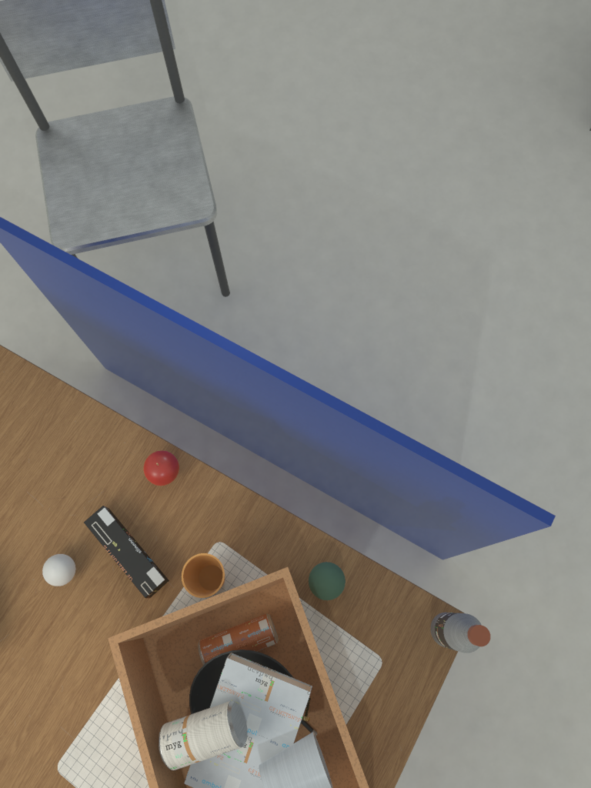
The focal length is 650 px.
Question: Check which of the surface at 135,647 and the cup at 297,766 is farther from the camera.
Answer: the surface at 135,647

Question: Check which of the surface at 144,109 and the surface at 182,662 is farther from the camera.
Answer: the surface at 144,109

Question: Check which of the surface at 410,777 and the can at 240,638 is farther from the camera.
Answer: the surface at 410,777

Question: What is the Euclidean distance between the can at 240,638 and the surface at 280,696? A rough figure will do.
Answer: 5 inches

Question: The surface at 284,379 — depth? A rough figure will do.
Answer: 45 inches

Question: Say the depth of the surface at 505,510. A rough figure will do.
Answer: 44 inches

